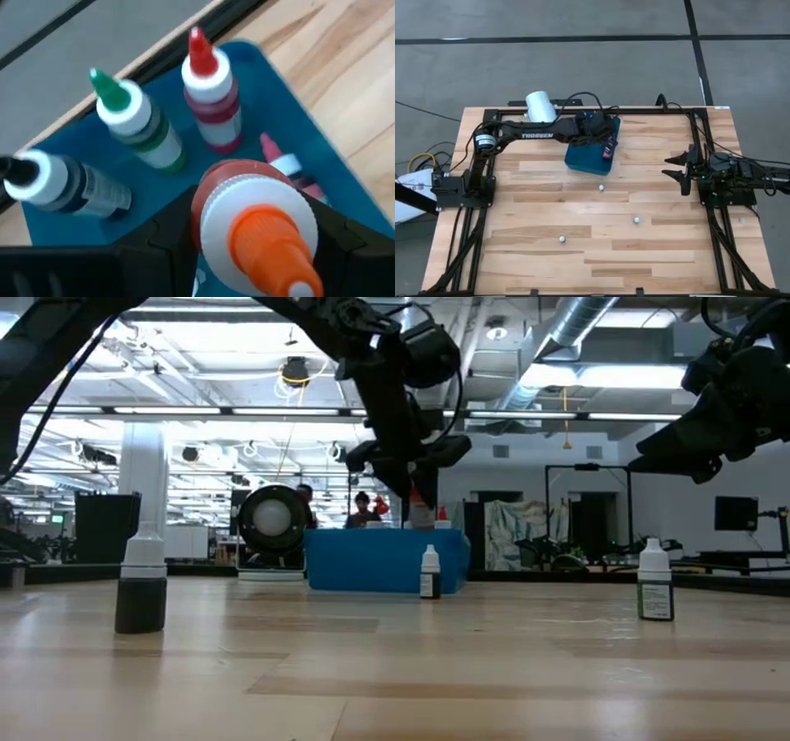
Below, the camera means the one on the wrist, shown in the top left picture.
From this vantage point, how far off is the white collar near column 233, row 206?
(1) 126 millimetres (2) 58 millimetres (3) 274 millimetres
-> (2) 58 millimetres
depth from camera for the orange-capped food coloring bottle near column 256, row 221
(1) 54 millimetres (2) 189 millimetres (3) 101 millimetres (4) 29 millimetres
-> (1) 54 millimetres
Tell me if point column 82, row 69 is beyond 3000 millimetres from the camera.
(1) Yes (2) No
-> (2) No
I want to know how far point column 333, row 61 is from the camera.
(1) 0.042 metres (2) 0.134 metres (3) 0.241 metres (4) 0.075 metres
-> (3) 0.241 metres
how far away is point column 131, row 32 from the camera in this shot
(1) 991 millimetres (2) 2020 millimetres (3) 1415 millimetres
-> (3) 1415 millimetres
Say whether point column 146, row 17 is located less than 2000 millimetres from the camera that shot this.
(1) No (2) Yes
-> (2) Yes
